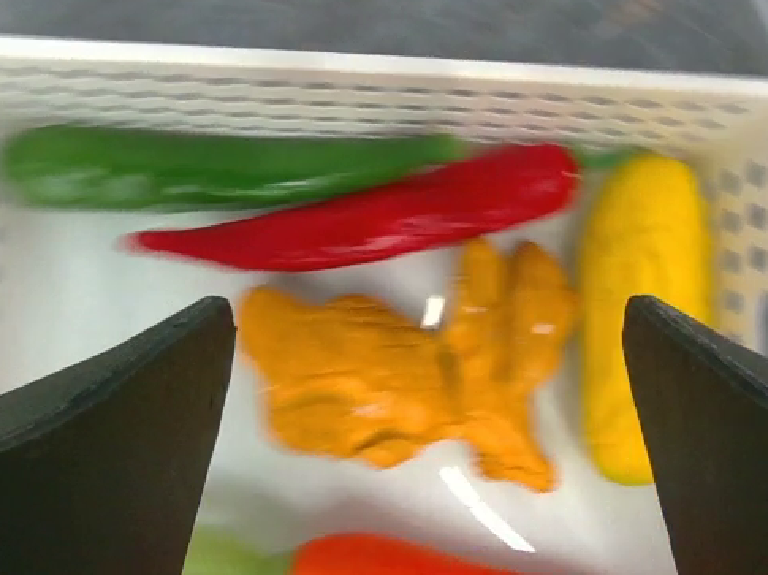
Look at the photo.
For an arm entering from the right edge of the camera's view, which of the red chili near [510, 186] or the green pepper near [72, 167] is first in line?
[A] the green pepper [B] the red chili

[B]

Which thirds line would the green pepper near [72, 167] have to cross the centre of the frame to reach: left or right?
[A] right [B] left

[A]

